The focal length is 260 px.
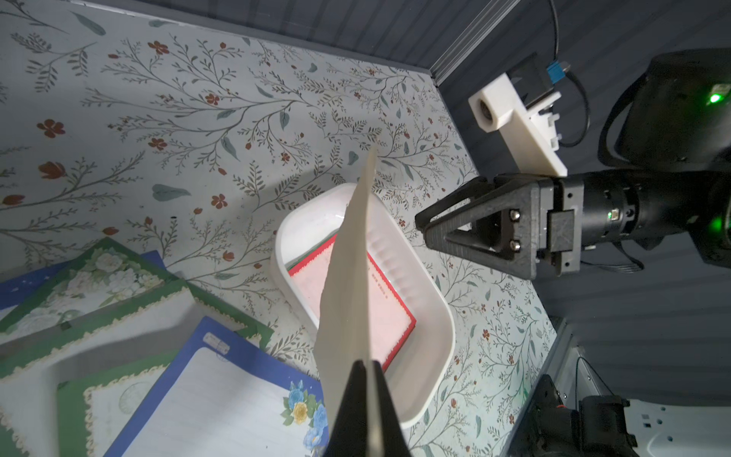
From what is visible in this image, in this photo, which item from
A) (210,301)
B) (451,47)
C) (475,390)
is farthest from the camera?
(451,47)

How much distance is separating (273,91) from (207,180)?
174 millimetres

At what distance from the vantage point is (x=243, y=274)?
10.96 inches

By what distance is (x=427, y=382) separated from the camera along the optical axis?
30.0 cm

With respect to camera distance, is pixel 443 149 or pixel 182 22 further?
pixel 443 149

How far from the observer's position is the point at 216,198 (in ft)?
0.95

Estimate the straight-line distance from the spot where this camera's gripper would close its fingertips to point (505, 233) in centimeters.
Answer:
13.8

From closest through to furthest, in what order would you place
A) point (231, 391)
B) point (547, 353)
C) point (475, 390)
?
point (231, 391)
point (475, 390)
point (547, 353)

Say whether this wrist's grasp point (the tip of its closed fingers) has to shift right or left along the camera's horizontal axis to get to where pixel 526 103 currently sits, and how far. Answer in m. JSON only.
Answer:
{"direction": "right", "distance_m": 0.110}

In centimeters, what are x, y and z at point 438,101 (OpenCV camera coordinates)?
(19.2, -31.1, 67.1)

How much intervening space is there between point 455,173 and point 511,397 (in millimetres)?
431

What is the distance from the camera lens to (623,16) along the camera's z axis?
48.4 centimetres

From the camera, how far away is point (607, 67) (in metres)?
0.52

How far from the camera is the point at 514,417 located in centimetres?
44.4

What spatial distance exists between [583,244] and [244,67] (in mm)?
441

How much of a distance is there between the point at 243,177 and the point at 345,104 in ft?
0.79

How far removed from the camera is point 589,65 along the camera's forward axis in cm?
53.1

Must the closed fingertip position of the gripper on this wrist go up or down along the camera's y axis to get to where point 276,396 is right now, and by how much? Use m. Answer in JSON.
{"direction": "down", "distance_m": 0.099}

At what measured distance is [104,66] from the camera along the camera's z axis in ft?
0.88

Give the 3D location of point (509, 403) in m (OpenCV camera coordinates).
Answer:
(0.254, 0.288, 0.448)

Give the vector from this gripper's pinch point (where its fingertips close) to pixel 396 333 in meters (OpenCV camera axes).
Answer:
(0.044, 0.086, 0.260)

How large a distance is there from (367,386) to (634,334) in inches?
32.22

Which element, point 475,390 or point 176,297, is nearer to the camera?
point 176,297

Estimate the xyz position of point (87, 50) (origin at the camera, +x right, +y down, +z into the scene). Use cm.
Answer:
(-28.6, -17.1, 26.3)

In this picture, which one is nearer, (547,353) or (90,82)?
(90,82)

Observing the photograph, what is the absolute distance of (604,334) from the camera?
62.5 cm

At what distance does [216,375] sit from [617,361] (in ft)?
2.83
